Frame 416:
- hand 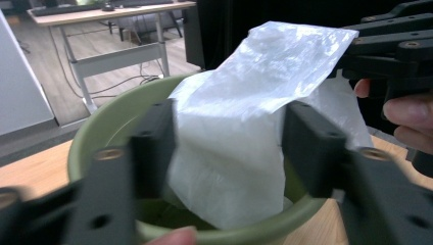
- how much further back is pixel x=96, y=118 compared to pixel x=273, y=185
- 2.8 inches
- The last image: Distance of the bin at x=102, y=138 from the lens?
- 8.2 inches
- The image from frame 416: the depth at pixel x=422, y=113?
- 4.6 inches
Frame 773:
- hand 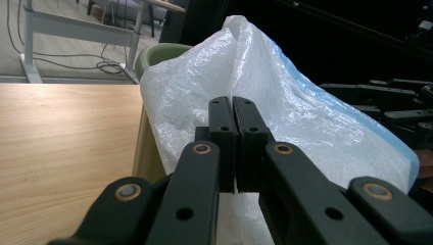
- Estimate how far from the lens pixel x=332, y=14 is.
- 43.5 inches
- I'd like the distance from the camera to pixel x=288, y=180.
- 2.4 inches
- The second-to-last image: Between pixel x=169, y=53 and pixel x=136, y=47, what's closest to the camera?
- pixel x=136, y=47
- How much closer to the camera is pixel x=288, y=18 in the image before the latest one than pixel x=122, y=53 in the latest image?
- 44.6 inches
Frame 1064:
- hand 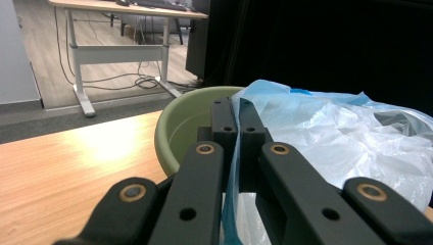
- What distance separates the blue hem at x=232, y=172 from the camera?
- 3.4 inches
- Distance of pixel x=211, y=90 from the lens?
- 10.9 inches
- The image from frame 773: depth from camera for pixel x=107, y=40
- 70.2 inches
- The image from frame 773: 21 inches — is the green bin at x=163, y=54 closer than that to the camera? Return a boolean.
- true
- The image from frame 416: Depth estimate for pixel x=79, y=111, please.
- 70.0 inches
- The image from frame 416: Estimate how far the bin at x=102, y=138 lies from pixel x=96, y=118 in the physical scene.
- 0.8 inches
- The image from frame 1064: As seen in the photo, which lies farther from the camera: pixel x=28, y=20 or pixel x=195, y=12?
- pixel x=28, y=20
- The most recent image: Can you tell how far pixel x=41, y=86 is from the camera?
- 69.8 inches
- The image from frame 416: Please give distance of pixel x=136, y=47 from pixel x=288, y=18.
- 48.9 inches
